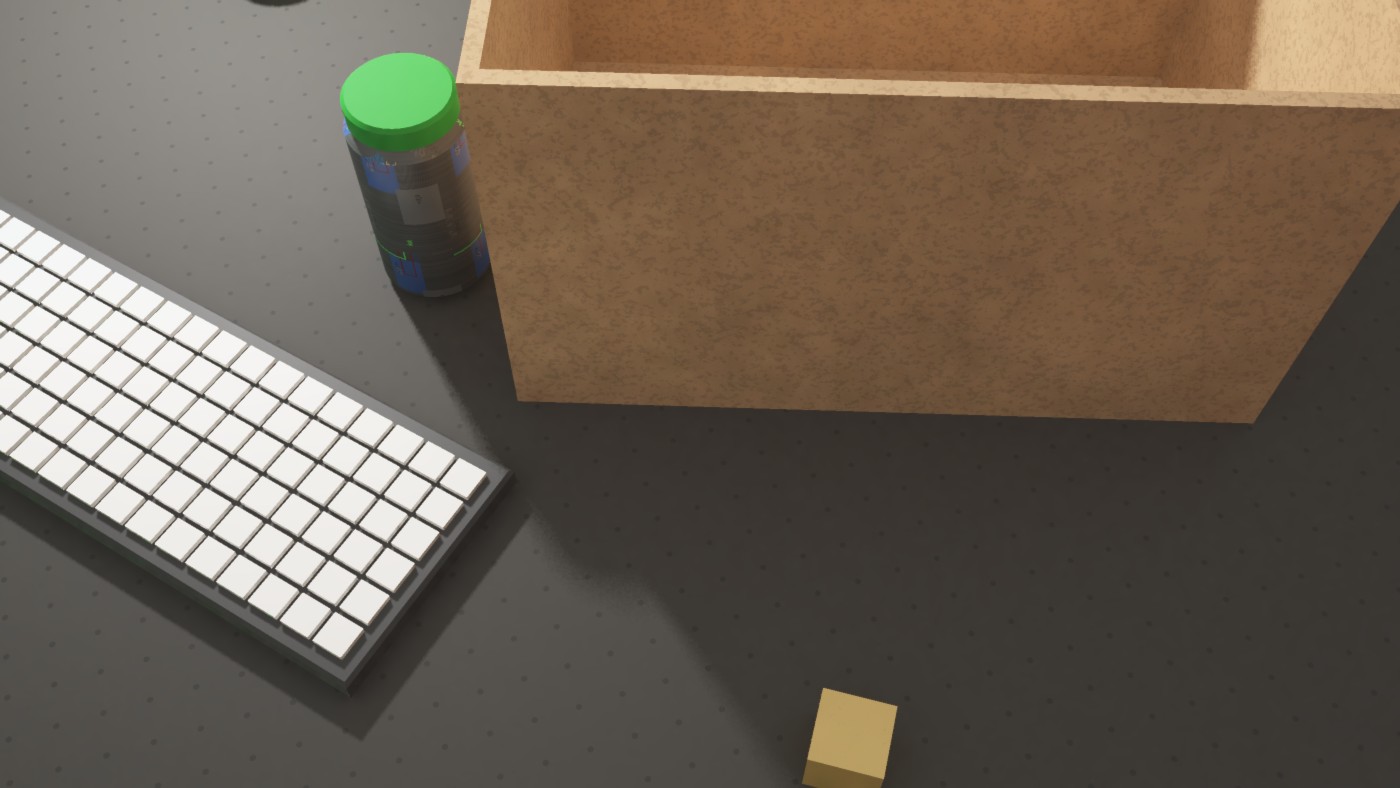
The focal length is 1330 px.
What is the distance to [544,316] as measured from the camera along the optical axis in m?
0.627

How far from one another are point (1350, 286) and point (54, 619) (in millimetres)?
691

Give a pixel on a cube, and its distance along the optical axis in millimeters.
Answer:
(849, 742), 556 millimeters

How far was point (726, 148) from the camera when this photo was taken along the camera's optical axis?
53.0cm

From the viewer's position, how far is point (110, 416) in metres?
0.661

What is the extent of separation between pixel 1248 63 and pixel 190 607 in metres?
0.591

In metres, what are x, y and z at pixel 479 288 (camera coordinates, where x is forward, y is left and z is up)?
(0.730, 0.121, 0.058)

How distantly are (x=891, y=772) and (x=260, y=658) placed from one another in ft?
0.953

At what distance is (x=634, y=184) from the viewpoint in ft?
1.802

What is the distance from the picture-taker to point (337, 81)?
2.687 ft

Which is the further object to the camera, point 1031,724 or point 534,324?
point 534,324

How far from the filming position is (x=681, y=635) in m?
0.616

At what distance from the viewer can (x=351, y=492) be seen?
638 millimetres

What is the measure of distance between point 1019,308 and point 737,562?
179 mm

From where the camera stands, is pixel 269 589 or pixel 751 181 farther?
pixel 269 589

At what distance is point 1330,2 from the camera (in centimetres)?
59.3

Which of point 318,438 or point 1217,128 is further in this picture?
point 318,438

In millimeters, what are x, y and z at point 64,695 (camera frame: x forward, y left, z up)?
(598, 287, -136)
